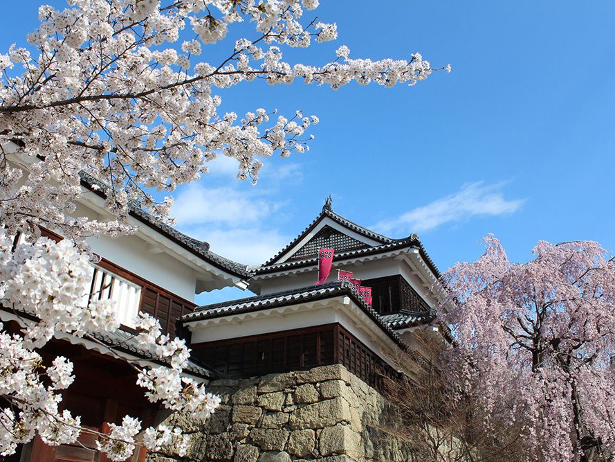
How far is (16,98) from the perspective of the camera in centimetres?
315

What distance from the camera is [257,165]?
4.25 m

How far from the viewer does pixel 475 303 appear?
29.2 ft

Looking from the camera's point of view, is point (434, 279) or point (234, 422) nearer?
point (234, 422)

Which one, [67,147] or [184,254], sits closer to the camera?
[67,147]

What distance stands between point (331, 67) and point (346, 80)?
0.16 meters

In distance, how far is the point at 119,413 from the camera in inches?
282

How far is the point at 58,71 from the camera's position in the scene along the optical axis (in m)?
3.29

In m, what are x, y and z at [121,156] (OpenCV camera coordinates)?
(-1.54, -0.62, 3.97)

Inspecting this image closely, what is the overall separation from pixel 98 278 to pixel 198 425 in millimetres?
2887

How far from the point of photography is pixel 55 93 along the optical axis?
10.8 feet

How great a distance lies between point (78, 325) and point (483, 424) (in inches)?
276

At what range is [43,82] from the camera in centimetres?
319

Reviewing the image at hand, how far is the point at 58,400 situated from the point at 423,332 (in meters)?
7.24

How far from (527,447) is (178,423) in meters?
5.63

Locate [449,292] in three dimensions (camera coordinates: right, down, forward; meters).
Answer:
(2.91, 1.26, 9.77)

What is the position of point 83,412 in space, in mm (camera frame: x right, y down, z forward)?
(-3085, 2496, 6586)

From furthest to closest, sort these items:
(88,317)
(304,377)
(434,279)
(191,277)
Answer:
(434,279), (191,277), (304,377), (88,317)

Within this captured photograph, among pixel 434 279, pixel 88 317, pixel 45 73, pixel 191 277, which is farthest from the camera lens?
pixel 434 279

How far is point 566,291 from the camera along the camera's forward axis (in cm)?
828

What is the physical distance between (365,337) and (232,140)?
222 inches

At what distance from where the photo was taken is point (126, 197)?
425 centimetres
